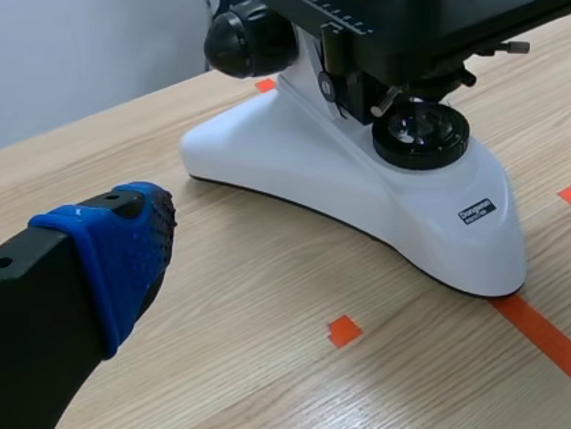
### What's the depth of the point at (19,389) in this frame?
Estimated at 8.1cm.

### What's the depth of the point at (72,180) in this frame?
Estimated at 52.0cm.

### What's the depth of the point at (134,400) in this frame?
Estimated at 33.9cm.

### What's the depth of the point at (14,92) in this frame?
Estimated at 138.9cm.

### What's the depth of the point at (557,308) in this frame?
Estimated at 33.3cm.

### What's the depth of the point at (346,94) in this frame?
Estimated at 33.8cm.

